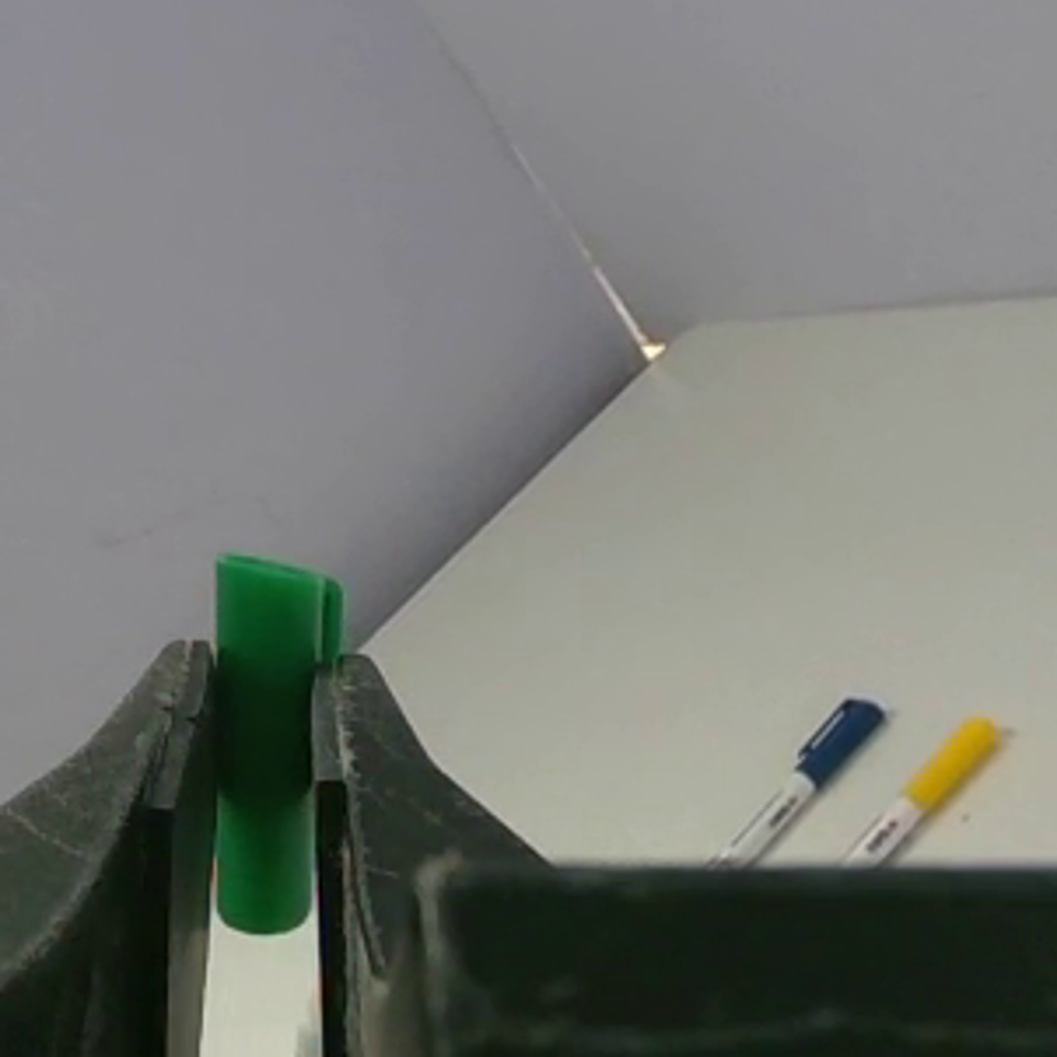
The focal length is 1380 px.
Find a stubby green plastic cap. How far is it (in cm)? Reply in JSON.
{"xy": [281, 617], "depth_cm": 14.2}
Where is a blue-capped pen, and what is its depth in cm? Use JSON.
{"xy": [848, 729], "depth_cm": 52.6}
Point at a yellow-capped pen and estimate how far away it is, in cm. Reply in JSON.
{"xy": [974, 740], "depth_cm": 48.3}
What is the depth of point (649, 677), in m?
0.647
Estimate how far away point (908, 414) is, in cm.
69.1
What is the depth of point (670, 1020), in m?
0.031
